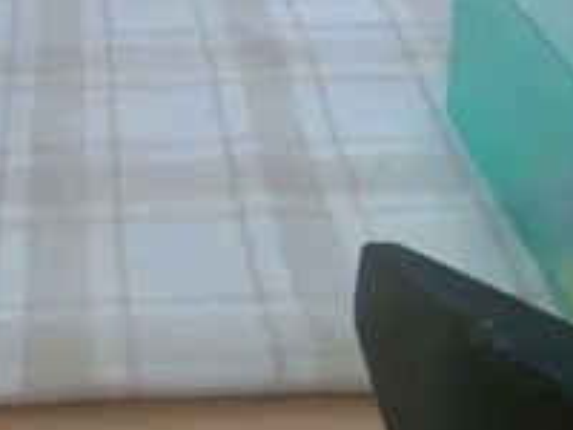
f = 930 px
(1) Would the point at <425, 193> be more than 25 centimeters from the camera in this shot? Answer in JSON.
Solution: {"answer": true}
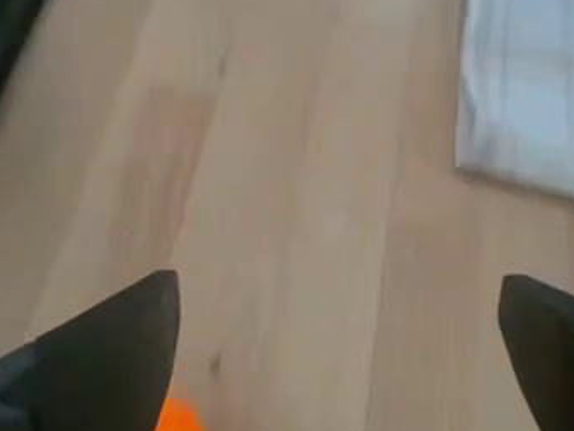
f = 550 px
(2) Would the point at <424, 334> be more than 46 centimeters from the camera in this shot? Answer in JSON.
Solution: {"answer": false}
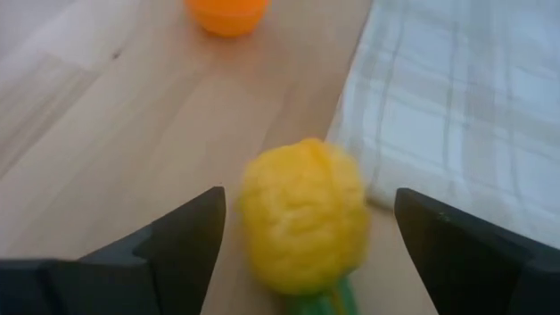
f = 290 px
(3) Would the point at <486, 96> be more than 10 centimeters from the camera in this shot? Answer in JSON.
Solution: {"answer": true}
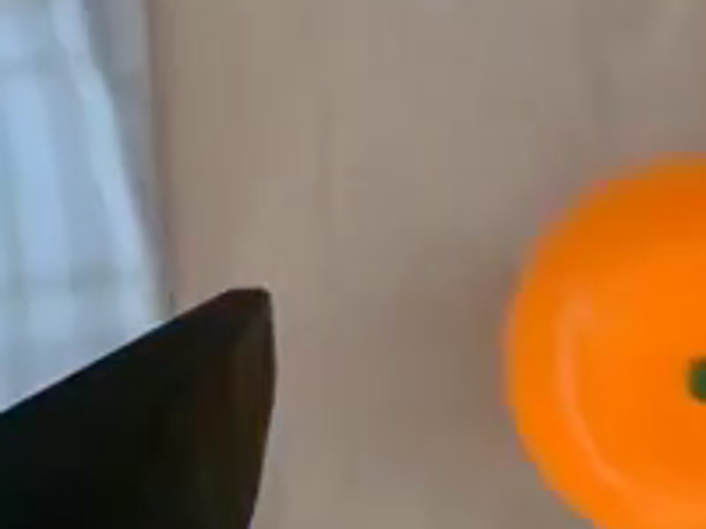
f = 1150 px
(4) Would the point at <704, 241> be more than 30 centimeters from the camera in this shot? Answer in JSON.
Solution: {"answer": false}
